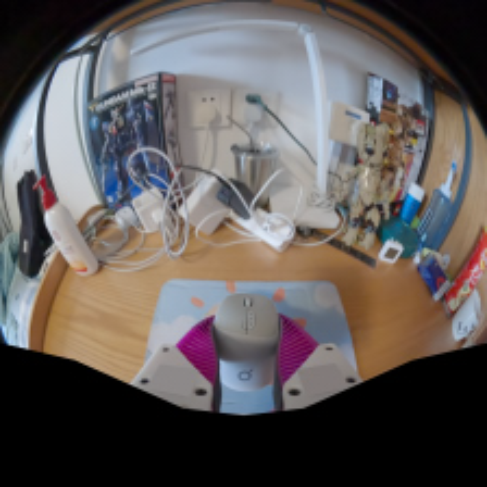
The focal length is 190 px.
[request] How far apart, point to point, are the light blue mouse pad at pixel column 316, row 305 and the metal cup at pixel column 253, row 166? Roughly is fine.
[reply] 25 cm
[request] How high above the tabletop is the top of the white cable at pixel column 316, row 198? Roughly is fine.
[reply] 5 cm
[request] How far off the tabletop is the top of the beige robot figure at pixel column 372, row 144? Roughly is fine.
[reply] 22 cm
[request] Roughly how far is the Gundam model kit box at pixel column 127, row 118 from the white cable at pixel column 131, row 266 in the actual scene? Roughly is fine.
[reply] 28 cm
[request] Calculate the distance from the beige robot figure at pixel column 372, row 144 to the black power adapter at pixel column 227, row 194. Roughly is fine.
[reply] 28 cm
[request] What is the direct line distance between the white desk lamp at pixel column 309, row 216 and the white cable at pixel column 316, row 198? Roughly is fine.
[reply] 5 cm
